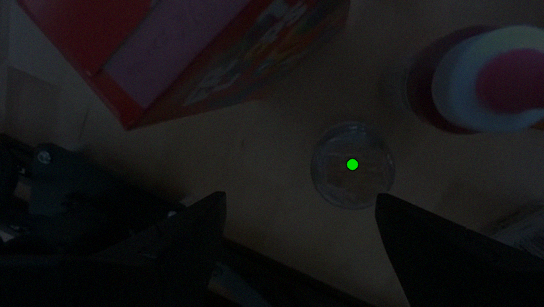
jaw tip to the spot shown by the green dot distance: 3.3 centimeters
